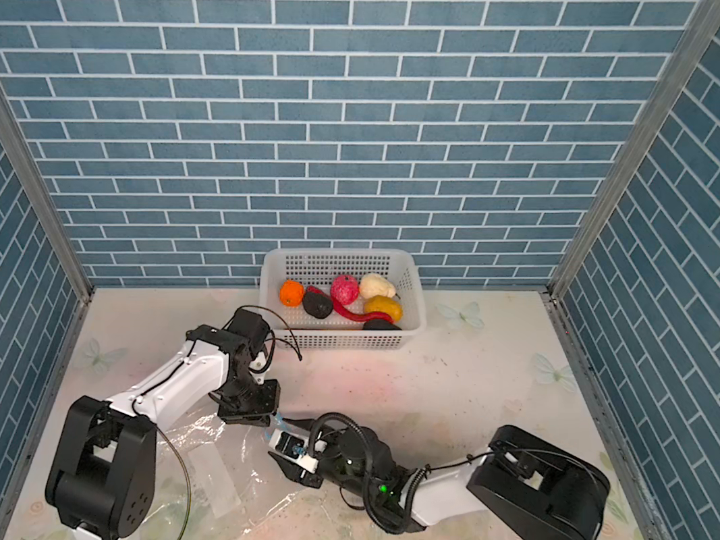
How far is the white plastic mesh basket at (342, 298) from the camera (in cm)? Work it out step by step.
Actual size ≈ 24.2 cm
Edges: (342, 248), (342, 348)
Apparent size = 348 - 248 = 100 px
Focal length ≈ 500 px
Distance from the camera = focal length × actual size / apparent size = 500 × 24.2 / 100 = 121.0 cm
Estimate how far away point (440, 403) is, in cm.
103.0
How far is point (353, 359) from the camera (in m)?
1.09
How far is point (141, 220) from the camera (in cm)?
111.1
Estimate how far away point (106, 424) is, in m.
0.53
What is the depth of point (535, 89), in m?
0.90
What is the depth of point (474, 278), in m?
1.26
